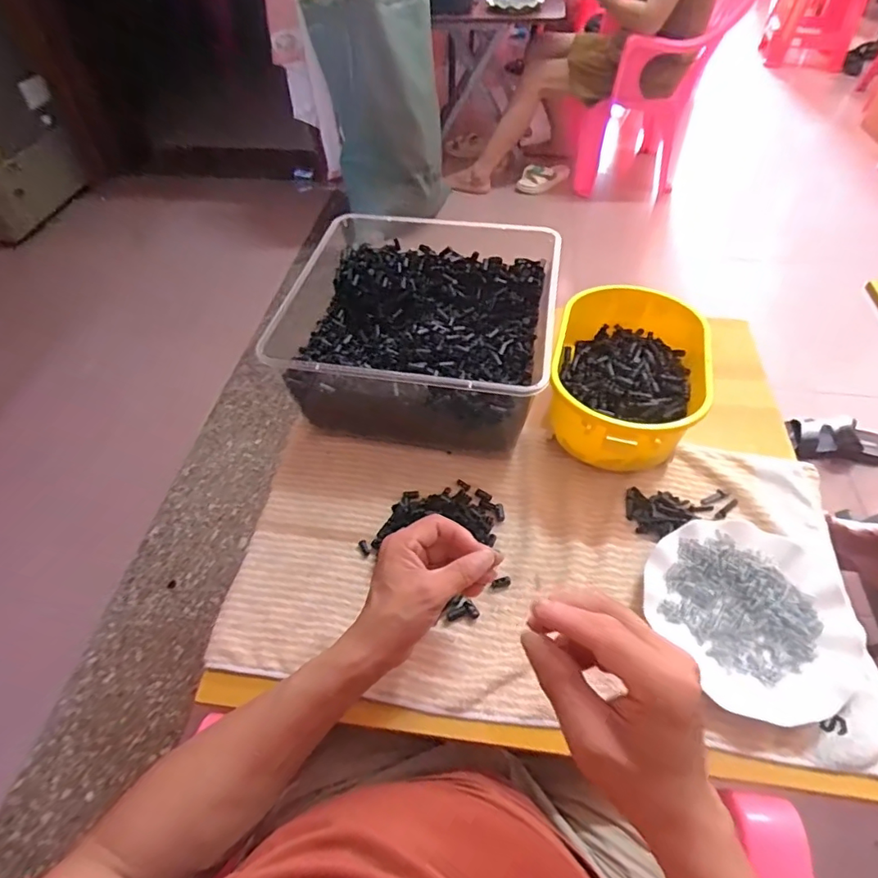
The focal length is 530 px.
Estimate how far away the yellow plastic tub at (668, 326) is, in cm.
62.6
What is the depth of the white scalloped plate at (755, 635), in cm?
49.7
